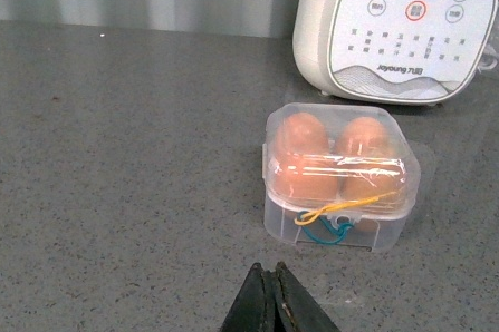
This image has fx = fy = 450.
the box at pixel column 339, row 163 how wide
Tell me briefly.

Looks like 103 mm.

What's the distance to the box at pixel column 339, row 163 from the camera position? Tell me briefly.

287 mm.

